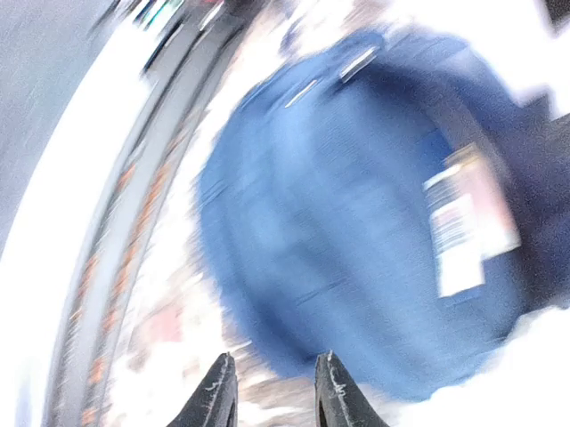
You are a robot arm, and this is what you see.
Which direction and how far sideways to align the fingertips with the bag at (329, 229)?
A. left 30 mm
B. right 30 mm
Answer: B
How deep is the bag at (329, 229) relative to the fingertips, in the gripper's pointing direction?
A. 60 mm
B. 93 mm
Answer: B
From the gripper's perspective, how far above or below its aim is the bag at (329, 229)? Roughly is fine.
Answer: Up 4 mm.
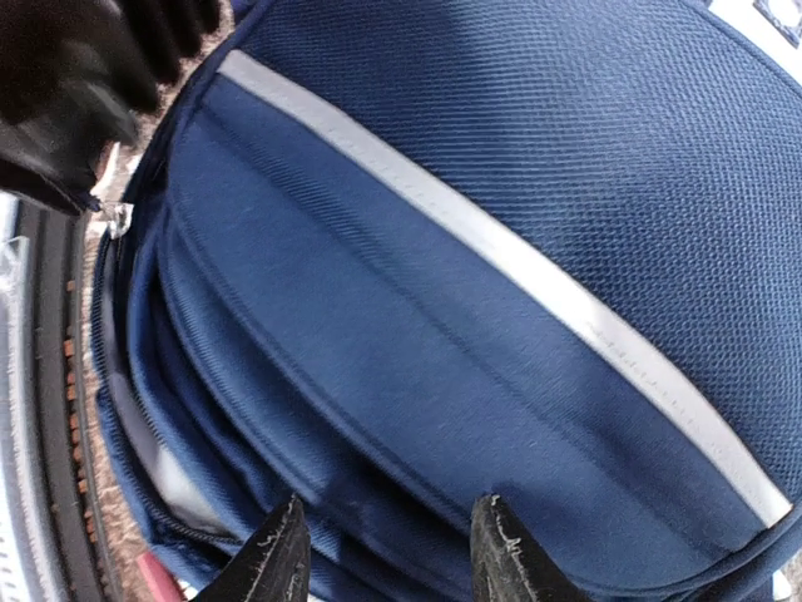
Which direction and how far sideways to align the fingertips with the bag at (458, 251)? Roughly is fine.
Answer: Right 15 mm.
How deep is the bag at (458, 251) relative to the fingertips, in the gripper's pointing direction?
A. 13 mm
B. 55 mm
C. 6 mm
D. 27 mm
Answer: D
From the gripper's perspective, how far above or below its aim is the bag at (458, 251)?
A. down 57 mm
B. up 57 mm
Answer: B
